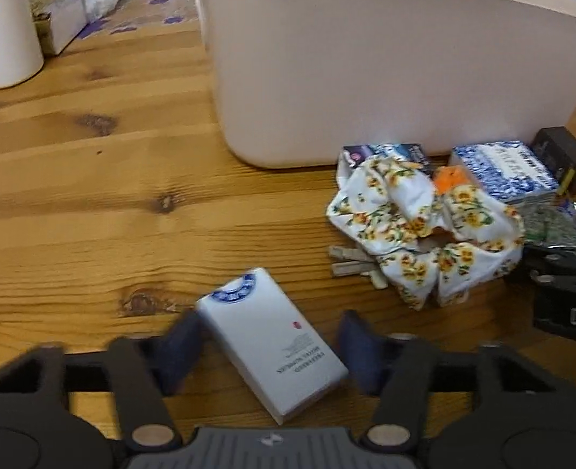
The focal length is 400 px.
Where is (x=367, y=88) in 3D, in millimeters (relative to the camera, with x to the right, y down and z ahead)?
(39, -72, 186)

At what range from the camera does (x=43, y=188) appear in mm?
219

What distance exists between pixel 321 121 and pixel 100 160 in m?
0.14

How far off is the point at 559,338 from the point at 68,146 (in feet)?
1.06

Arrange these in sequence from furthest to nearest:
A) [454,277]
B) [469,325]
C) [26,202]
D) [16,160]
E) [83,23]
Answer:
[83,23] > [16,160] > [26,202] > [469,325] > [454,277]

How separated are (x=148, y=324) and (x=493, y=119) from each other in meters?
0.23

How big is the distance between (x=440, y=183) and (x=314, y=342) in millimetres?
112

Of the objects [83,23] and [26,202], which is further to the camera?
[83,23]

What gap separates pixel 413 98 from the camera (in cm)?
19.6

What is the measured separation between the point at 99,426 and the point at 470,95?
0.24 m

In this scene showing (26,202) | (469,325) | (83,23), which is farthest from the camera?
(83,23)

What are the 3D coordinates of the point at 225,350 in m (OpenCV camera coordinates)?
(-0.024, 0.045, 0.150)

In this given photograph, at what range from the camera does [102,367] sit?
0.278ft

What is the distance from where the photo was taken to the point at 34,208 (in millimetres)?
207

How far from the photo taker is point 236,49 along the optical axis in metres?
0.17

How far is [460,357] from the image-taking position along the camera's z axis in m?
0.09

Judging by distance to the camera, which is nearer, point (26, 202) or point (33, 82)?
point (26, 202)

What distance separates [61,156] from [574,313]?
0.974ft

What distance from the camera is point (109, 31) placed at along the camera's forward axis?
0.40 metres

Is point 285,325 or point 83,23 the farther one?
point 83,23

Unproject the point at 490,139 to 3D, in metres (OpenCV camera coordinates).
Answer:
(0.133, -0.061, 0.235)

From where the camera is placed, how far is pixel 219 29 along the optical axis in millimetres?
166

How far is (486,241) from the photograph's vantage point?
5.56 inches
